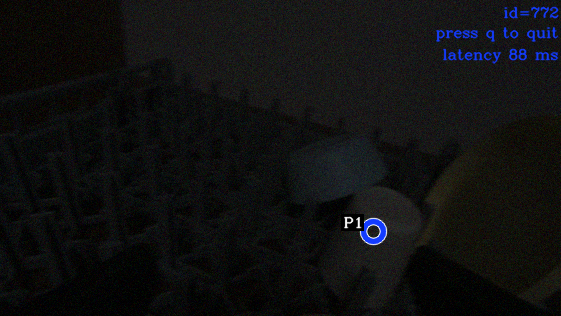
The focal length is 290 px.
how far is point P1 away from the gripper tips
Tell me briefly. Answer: Approximately 0.139 m.
